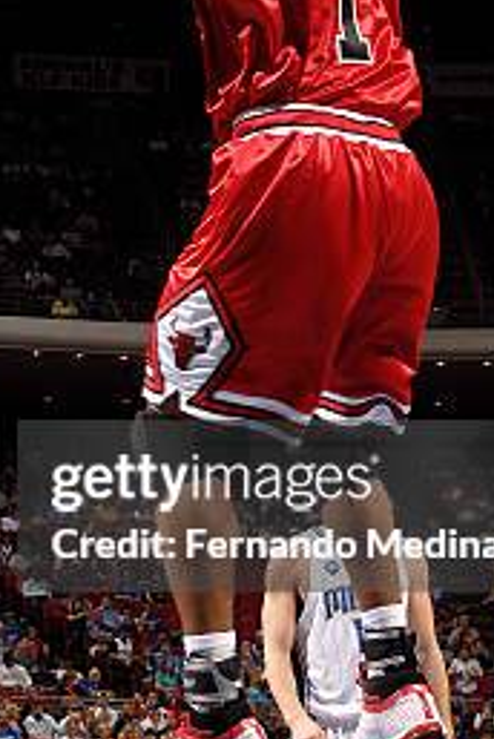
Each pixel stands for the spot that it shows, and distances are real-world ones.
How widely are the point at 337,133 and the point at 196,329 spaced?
491 millimetres

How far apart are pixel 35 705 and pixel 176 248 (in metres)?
8.69

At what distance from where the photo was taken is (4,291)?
88.9ft

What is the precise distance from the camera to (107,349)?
26.5m

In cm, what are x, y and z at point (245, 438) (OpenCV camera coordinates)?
(0, 17, 575)

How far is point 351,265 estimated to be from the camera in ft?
14.8

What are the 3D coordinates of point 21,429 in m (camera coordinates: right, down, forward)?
(-2.95, 0.79, 29.85)

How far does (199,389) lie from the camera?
447 centimetres

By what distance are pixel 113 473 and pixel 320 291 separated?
71.9ft

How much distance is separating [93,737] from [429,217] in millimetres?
16274

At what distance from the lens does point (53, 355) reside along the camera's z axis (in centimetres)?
2707

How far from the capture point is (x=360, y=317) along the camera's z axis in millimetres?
4643

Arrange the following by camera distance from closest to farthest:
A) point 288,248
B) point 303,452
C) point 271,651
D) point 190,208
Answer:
1. point 288,248
2. point 271,651
3. point 303,452
4. point 190,208

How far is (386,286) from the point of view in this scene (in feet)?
15.2

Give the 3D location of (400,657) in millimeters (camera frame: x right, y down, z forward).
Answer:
(321, 600, 4848)

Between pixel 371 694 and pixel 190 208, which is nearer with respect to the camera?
pixel 371 694

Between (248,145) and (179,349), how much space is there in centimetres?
44

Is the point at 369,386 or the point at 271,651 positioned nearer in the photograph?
the point at 369,386

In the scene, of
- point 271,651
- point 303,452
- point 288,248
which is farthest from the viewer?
point 303,452

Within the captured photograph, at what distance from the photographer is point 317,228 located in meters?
4.47

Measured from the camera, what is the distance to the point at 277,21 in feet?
15.0

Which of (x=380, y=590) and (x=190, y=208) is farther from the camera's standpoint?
(x=190, y=208)

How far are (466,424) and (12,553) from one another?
23.4 feet
